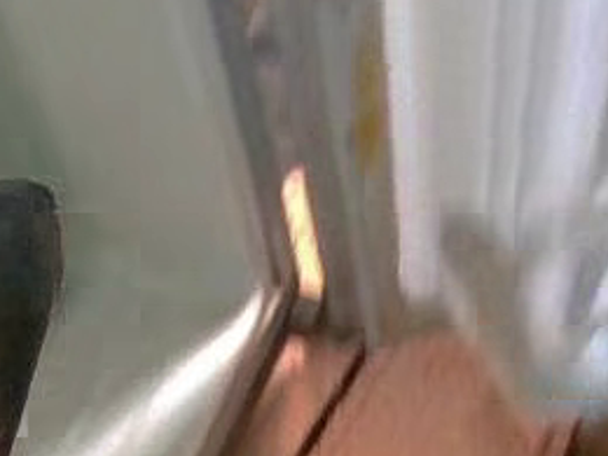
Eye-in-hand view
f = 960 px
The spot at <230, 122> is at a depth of 335 mm.
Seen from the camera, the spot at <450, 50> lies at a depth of 263 mm.
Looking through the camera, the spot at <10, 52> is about 334 mm away.
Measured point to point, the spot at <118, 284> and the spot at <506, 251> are 197 mm apart.
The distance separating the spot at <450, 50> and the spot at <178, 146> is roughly 128 mm.
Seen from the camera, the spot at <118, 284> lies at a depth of 415 mm.
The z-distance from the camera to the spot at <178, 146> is 354 mm.
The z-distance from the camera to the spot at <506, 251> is 277 mm.
